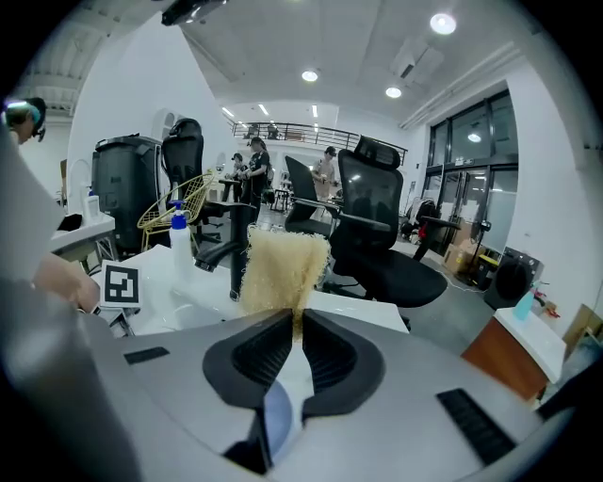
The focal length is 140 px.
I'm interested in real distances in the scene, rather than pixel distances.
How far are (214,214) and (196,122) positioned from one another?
778 millimetres

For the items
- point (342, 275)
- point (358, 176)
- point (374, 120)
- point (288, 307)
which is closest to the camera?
point (288, 307)

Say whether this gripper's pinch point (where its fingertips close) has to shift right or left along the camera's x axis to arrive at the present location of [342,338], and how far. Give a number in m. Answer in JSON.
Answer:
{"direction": "right", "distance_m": 0.028}

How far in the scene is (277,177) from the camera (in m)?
5.40

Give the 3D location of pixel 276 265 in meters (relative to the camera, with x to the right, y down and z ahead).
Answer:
(-0.019, 0.022, 0.111)

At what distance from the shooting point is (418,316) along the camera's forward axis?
829 mm

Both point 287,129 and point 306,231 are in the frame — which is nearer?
point 306,231

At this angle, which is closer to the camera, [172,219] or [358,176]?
[172,219]

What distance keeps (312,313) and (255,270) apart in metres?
0.06

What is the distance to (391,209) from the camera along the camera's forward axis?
81.9cm

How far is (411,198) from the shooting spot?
160.87 inches

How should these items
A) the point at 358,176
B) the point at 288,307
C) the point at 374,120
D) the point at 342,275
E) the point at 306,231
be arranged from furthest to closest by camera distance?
the point at 374,120
the point at 306,231
the point at 358,176
the point at 342,275
the point at 288,307

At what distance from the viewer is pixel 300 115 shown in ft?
14.85

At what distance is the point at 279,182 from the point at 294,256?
19.282 ft

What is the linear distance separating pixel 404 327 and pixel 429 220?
0.74 m

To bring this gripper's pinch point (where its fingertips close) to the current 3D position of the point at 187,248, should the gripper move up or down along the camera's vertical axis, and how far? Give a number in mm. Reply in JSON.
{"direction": "up", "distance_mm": 35}

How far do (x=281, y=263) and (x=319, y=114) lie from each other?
6.52 metres

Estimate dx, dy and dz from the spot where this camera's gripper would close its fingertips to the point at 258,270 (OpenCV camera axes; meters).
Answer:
(-0.029, -0.026, 0.010)

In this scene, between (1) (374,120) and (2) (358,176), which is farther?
(1) (374,120)

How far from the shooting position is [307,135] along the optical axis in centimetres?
484.8

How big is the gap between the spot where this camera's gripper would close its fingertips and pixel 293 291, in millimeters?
12

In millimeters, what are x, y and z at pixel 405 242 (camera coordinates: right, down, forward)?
(3031, 101, 3564)

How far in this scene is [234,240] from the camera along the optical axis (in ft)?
0.71

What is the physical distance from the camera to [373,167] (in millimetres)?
788

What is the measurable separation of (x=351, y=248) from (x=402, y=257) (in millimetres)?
415

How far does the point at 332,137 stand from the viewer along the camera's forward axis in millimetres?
4734

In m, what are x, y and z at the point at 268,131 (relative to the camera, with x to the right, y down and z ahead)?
(-1.304, -4.412, 4.916)
